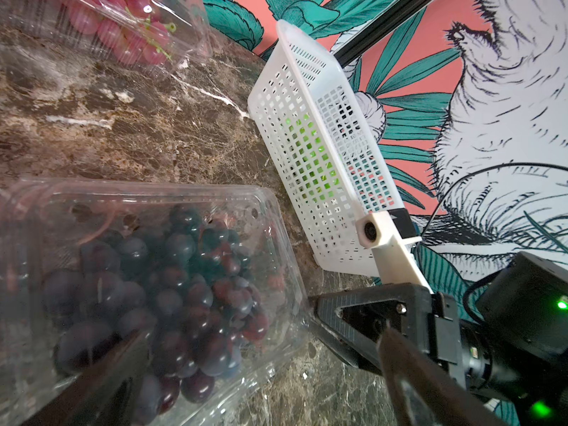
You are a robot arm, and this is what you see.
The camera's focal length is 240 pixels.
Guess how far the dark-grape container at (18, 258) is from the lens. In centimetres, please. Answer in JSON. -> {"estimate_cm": 12.1}
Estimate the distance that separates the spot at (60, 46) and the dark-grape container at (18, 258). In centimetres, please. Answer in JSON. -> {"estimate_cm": 16.1}
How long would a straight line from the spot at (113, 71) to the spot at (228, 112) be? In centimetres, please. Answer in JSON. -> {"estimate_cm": 14.5}
